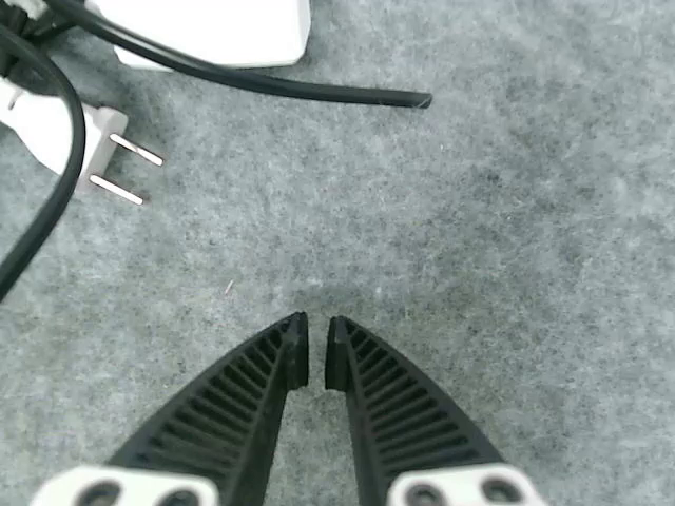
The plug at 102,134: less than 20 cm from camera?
Yes.
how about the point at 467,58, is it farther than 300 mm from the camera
No.
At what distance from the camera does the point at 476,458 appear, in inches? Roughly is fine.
3 in.
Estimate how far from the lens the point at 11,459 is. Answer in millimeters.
129 mm.
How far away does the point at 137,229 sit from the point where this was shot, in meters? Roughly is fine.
0.14 m.
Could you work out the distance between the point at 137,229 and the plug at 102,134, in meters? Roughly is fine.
0.03 m.
